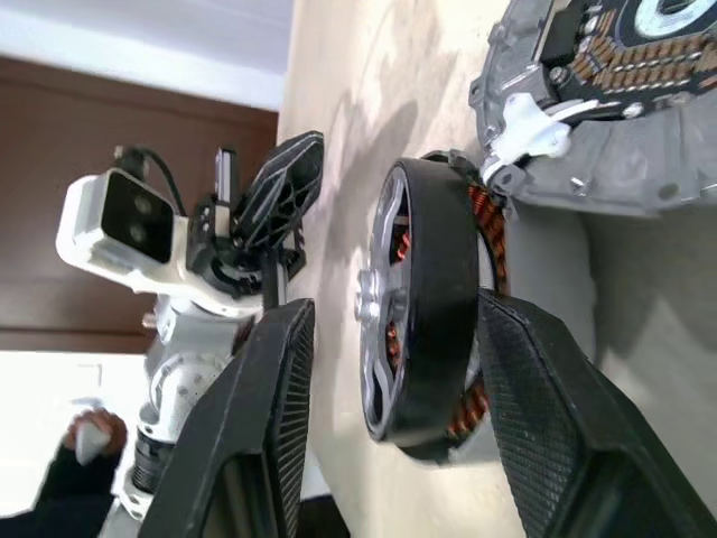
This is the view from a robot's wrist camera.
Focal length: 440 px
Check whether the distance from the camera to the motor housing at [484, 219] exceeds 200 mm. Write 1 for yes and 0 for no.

0

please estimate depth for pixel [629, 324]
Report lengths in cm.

roughly 10.5 cm

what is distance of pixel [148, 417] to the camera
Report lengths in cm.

roughly 29.5 cm

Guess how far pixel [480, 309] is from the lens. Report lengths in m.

roughly 0.097 m

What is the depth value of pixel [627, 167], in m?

roughly 0.073 m

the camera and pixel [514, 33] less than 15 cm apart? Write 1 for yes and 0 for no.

1

